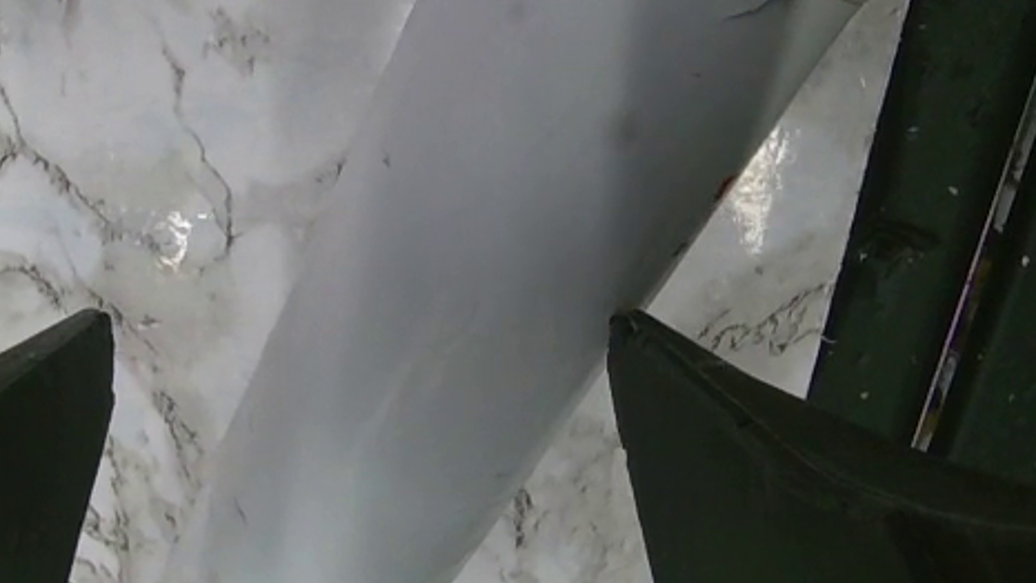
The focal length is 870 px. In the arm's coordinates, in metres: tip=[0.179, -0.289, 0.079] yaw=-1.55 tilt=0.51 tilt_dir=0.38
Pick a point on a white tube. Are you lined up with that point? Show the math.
White tube: pixel (507, 297)
Where the gripper would land: (365, 323)
Gap right in the picture ≈ 0.025 m
Gap up in the picture ≈ 0.009 m
Picture right, in the arm's axes = (cos(yaw), sin(yaw)) = (cos(-1.55), sin(-1.55)) = (0.021, -1.000)
Picture up, in the arm's axes = (-sin(yaw), cos(yaw)) = (1.000, 0.021)
Move = gap right × picture right + gap up × picture up = 0.025 × (0.021, -1.000) + 0.009 × (1.000, 0.021) = (0.010, -0.025) m
Goal = tip + move = (0.179, -0.289) + (0.010, -0.025) = (0.189, -0.314) m
Length of the move = √(0.010² + (-0.025)²) = 0.027 m
Lined up (within 0.02 m)? 0.027 ≥ 0.02, so no
